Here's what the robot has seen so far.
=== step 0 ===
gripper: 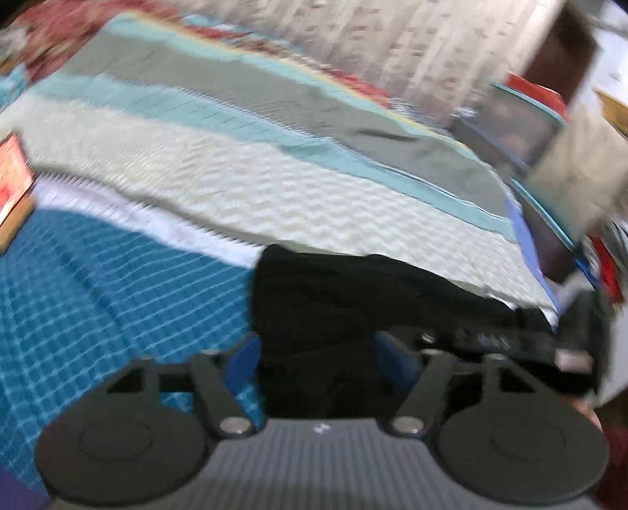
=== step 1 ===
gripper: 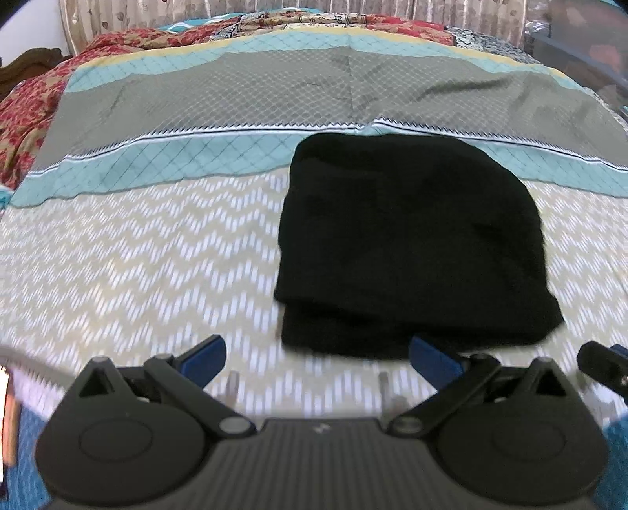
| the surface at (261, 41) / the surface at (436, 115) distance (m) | 0.379 |
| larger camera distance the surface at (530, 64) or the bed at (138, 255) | surface at (530, 64) |
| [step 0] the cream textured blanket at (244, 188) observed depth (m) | 0.388 |
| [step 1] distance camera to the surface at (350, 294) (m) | 0.173 |
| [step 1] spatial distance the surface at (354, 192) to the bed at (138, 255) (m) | 0.225 |
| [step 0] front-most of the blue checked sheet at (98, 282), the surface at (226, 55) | blue checked sheet at (98, 282) |
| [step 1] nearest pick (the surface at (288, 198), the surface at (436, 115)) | surface at (288, 198) |
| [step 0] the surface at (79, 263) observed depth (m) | 0.192 |
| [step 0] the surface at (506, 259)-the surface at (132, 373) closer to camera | surface at (132, 373) |
